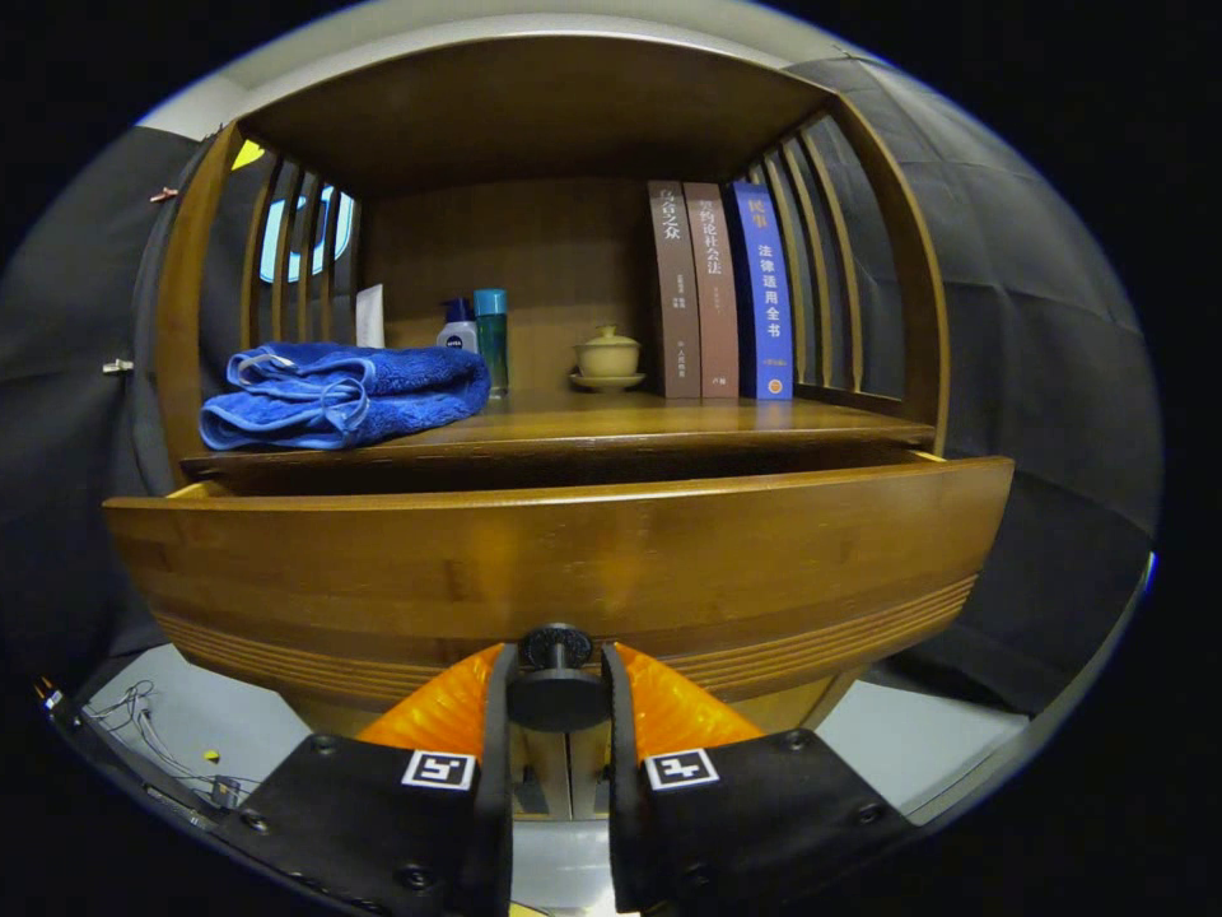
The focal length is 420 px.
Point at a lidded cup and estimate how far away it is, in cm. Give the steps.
Location: (607, 354)
Endpoints: (575, 358), (638, 358)
Apparent span = 638 - 575 = 63 px
True span ≈ 6.8 cm
Depth = focal length × true span / apparent span = 420 × 6.8 / 63 = 45.3 cm
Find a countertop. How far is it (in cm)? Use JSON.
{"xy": [632, 427], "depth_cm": 22.3}
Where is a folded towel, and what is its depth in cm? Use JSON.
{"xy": [339, 395], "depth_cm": 21.7}
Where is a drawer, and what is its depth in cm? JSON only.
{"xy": [555, 561], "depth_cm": 13.5}
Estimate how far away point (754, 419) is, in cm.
24.0
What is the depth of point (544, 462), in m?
0.203
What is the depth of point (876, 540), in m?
0.139
